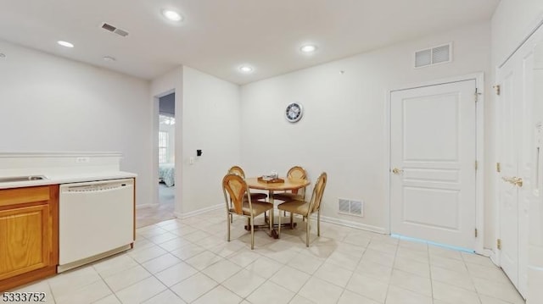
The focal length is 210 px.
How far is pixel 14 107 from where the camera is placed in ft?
10.2

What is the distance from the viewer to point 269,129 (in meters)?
4.38

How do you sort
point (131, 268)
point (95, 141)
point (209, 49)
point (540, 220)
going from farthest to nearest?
1. point (95, 141)
2. point (209, 49)
3. point (131, 268)
4. point (540, 220)

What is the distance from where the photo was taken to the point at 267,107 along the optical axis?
4.40 metres

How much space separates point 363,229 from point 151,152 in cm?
438

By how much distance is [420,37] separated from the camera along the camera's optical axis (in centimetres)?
282

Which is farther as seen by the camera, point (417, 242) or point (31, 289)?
point (417, 242)

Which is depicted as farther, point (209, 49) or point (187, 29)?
point (209, 49)

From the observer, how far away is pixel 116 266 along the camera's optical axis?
2.21m

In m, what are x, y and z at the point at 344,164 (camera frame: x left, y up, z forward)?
(-1.18, -0.20, 3.44)

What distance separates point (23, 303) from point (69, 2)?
276 centimetres

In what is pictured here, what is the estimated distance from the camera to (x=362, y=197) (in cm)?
327

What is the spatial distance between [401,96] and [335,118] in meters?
0.96

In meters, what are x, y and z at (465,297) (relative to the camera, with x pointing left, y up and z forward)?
(-1.58, -1.19, 1.75)

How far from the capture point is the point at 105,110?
4.04 metres

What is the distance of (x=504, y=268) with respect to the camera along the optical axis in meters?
2.07

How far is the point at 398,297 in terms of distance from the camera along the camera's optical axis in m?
1.75

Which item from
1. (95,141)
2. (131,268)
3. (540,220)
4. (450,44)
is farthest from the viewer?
(95,141)

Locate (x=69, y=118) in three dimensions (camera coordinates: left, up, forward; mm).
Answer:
(3422, 560, 3623)

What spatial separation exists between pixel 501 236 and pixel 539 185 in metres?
1.26

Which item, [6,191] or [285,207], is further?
[285,207]

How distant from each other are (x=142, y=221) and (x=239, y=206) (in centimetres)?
208

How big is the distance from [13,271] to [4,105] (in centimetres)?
261
